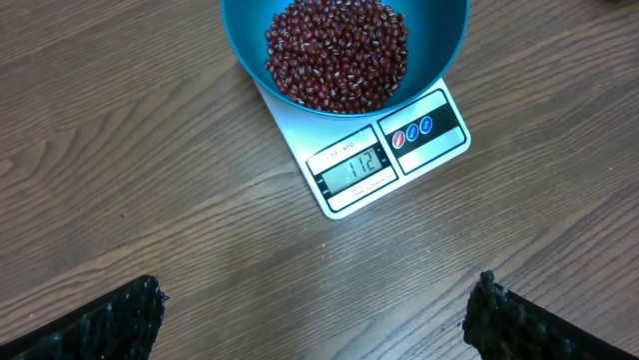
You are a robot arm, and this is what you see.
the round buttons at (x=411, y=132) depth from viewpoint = 29 cm
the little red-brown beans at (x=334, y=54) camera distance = 26 cm
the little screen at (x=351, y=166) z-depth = 29 cm
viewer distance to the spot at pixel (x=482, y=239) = 30 cm
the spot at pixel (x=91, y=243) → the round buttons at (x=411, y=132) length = 31 cm
